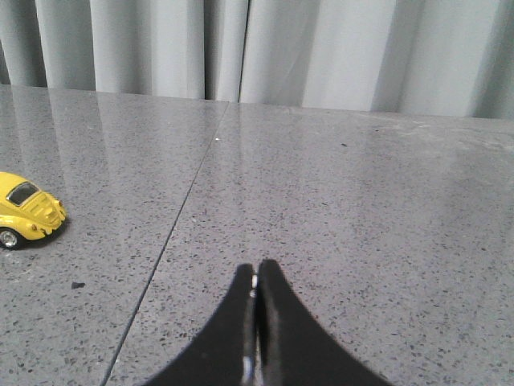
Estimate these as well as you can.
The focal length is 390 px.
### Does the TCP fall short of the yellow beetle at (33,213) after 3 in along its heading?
Yes

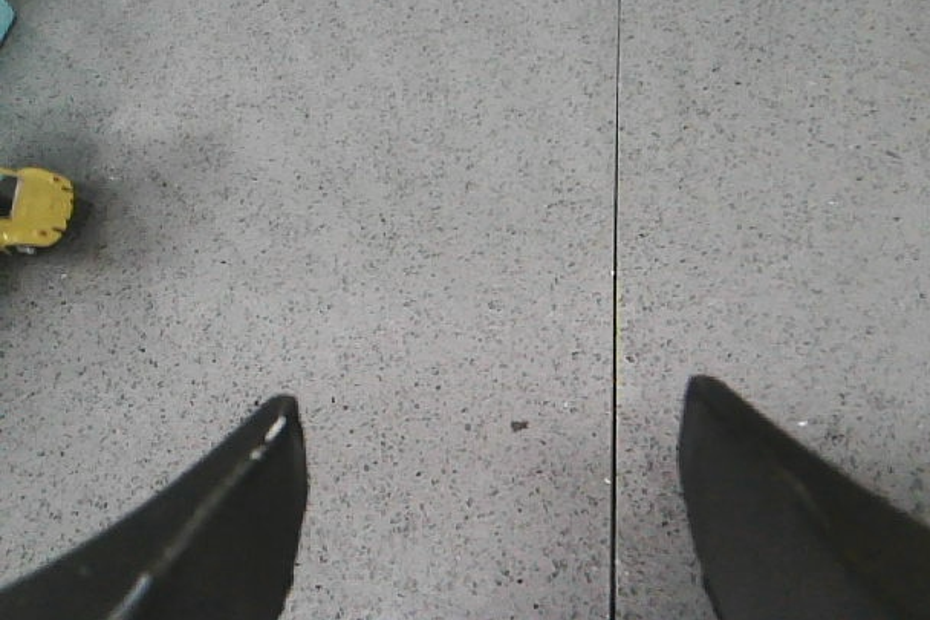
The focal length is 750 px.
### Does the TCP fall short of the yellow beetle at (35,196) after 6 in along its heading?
Yes

